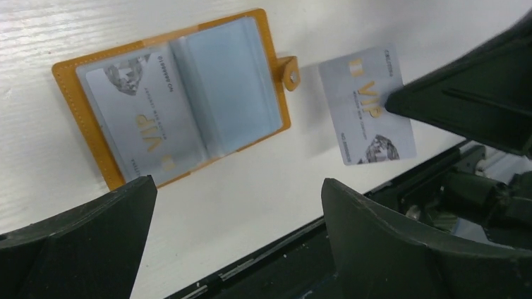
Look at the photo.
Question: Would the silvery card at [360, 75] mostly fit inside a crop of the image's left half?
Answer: no

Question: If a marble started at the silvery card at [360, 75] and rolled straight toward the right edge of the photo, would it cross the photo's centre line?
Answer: no

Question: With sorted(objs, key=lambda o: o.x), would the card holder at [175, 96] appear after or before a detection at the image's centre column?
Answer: before

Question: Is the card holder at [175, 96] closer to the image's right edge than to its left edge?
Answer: no

